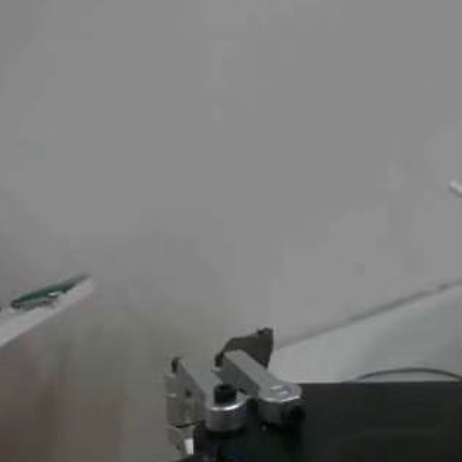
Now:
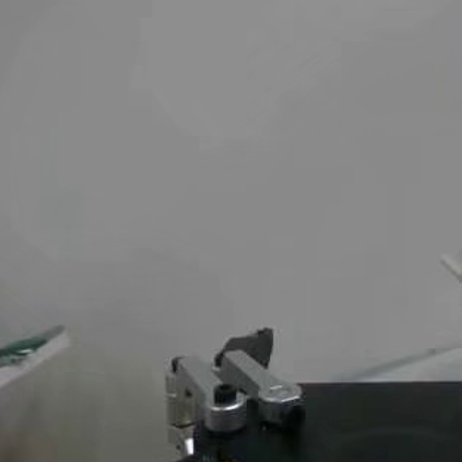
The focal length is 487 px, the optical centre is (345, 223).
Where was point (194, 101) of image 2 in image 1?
[198, 45]
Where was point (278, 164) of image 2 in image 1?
[285, 106]
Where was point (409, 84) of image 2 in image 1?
[414, 19]
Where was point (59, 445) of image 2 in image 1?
[92, 384]
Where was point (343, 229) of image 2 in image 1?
[352, 169]
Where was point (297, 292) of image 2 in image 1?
[310, 233]
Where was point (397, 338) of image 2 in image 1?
[409, 274]
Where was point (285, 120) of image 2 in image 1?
[290, 61]
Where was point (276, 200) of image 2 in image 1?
[285, 142]
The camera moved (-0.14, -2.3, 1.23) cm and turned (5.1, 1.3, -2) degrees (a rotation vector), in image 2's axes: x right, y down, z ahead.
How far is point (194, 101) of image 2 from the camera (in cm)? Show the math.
In image 1: (198, 45)
Lens distortion: small
With the camera's turn undone = (198, 45) rotated by (-5.1, -1.3, 2) degrees = (196, 87)
Shift in y = 87 - 101 = -14 px
Pixels from centre = 87 - 223 = -136 px
Depth = (focal length * move down - pixels from centre * move ahead) / shift = (487 * (-2.3) - (-136) * 1.23) / (-14) = (-1120.1 - (-167.28)) / (-14) = -952.82 / (-14) = 68.1 cm
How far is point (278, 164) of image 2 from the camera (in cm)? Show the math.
In image 1: (285, 106)
Lens distortion: small
With the camera's turn undone = (285, 106) rotated by (-5.1, -1.3, 2) degrees = (278, 149)
Shift in y = 149 - 164 = -15 px
Pixels from centre = 149 - 223 = -74 px
Depth = (focal length * move down - pixels from centre * move ahead) / shift = (487 * (-2.3) - (-74) * 1.23) / (-15) = (-1120.1 - (-91.02)) / (-15) = -1029.08 / (-15) = 68.6 cm
